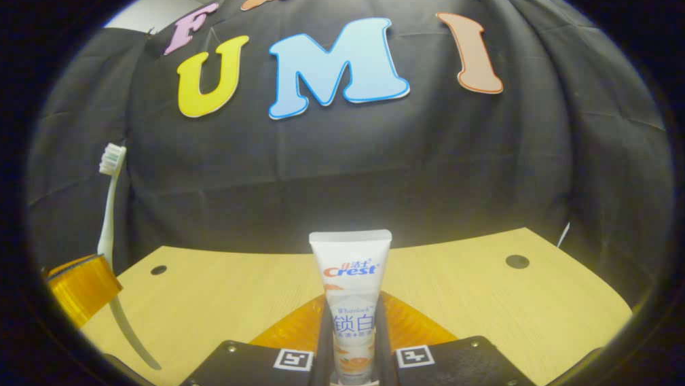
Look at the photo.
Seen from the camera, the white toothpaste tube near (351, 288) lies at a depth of 108 mm.
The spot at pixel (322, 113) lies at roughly 504 mm from the camera.
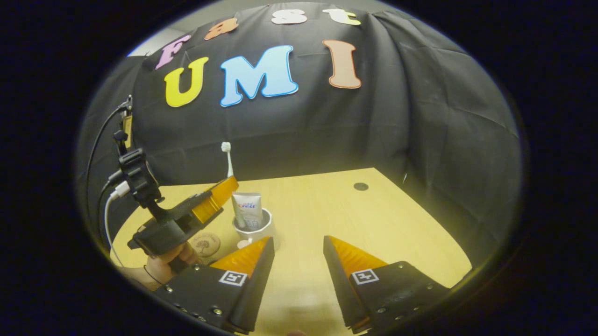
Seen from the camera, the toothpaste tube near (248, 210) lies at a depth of 221 mm.
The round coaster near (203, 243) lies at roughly 271 mm from the camera.
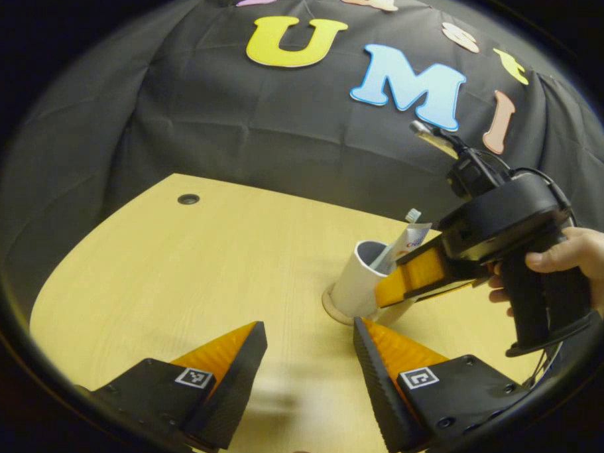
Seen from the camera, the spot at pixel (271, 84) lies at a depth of 594 mm.
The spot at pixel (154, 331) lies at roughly 204 mm from the camera.
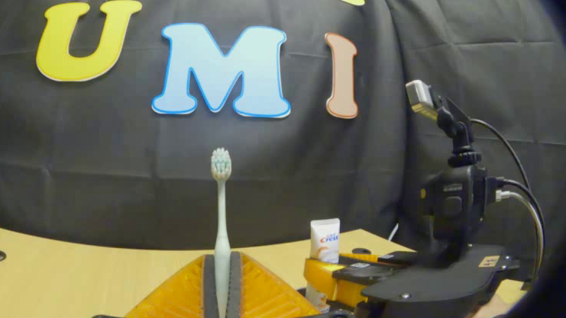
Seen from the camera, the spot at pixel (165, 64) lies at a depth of 627 mm.
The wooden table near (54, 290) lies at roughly 216 mm from the camera.
